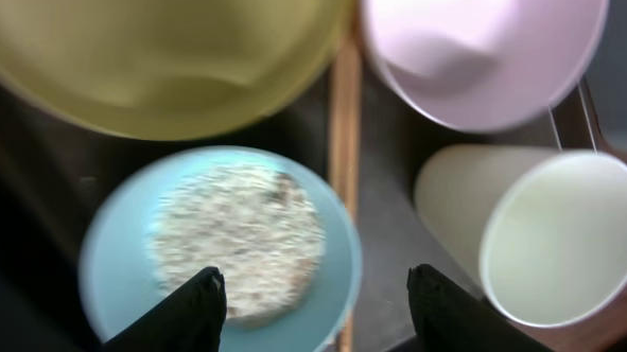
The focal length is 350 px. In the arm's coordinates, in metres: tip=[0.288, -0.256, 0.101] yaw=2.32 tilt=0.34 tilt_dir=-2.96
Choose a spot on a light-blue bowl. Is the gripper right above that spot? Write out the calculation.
Light-blue bowl: pixel (118, 284)
Going straight down, the gripper lands at: (278, 192)
Gap right in the picture ≈ -0.074 m
Gap up in the picture ≈ -0.031 m
Picture right, in the arm's axes = (cos(yaw), sin(yaw)) = (cos(2.32), sin(2.32)) = (-0.681, 0.732)
Picture up, in the arm's axes = (-sin(yaw), cos(yaw)) = (-0.732, -0.681)
Move = gap right × picture right + gap up × picture up = -0.074 × (-0.681, 0.732) + (-0.031) × (-0.732, -0.681) = (0.073, -0.033) m
New position = tip + move = (0.288, -0.256) + (0.073, -0.033) = (0.361, -0.289) m
Distance to move = √(0.073² + (-0.033)²) = 0.080 m
Lined up (within 0.02 m)? 0.080 ≥ 0.02, so no
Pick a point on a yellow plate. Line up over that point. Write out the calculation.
Yellow plate: pixel (156, 54)
Going straight down, the gripper lands at: (278, 192)
Gap right in the picture ≈ -0.061 m
Gap up in the picture ≈ 0.073 m
Picture right, in the arm's axes = (cos(yaw), sin(yaw)) = (cos(2.32), sin(2.32)) = (-0.681, 0.732)
Picture up, in the arm's axes = (-sin(yaw), cos(yaw)) = (-0.732, -0.681)
Move = gap right × picture right + gap up × picture up = -0.061 × (-0.681, 0.732) + 0.073 × (-0.732, -0.681) = (-0.012, -0.094) m
New position = tip + move = (0.288, -0.256) + (-0.012, -0.094) = (0.276, -0.350) m
Distance to move = √((-0.012)² + (-0.094)²) = 0.095 m
Lined up to begin with (within 0.02 m)? 0.095 ≥ 0.02, so no
